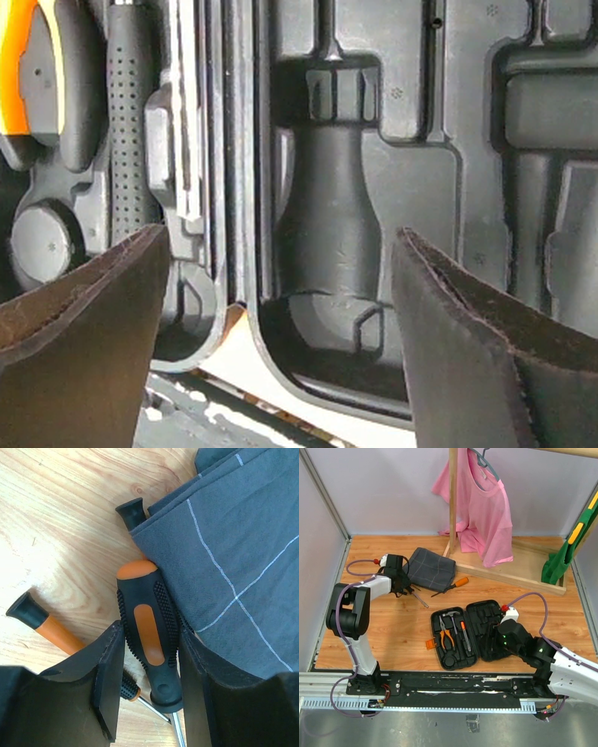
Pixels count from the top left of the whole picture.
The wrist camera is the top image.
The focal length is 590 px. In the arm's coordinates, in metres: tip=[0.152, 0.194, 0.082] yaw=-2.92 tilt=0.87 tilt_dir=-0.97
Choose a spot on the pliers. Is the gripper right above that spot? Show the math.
Pliers: pixel (9, 58)
Going straight down, the gripper lands at: (350, 212)
Offset right in the image ≈ -0.152 m
Offset up in the image ≈ 0.059 m
Image right, in the arm's axes = (cos(yaw), sin(yaw)) = (cos(-2.92), sin(-2.92)) = (-0.976, -0.220)
Image up, in the arm's axes = (-sin(yaw), cos(yaw)) = (0.220, -0.976)
Move = offset right * image right + offset up * image up = -0.152 * (-0.976, -0.220) + 0.059 * (0.220, -0.976) = (0.161, -0.024) m
Target = tip + move = (0.152, 0.194) + (0.161, -0.024) = (0.313, 0.170) m
Length of the move = sqrt(0.161^2 + (-0.024)^2) = 0.163 m
Lined up (within 0.02 m)? 0.163 >= 0.02, so no
